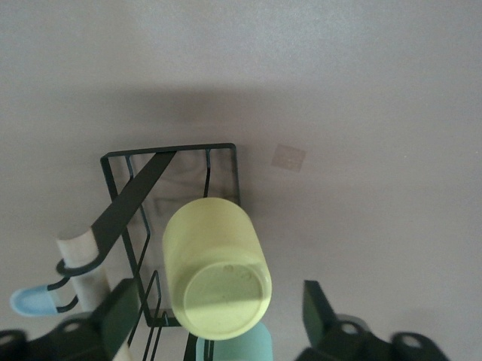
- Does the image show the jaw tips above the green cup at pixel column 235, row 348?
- yep
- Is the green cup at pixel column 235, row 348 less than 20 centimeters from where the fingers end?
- yep
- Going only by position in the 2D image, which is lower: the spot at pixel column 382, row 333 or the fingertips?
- the spot at pixel column 382, row 333
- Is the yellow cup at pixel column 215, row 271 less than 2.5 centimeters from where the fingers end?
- yep
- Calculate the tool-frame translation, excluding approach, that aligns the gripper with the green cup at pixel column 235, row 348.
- right 0.5 centimeters and down 9.2 centimeters
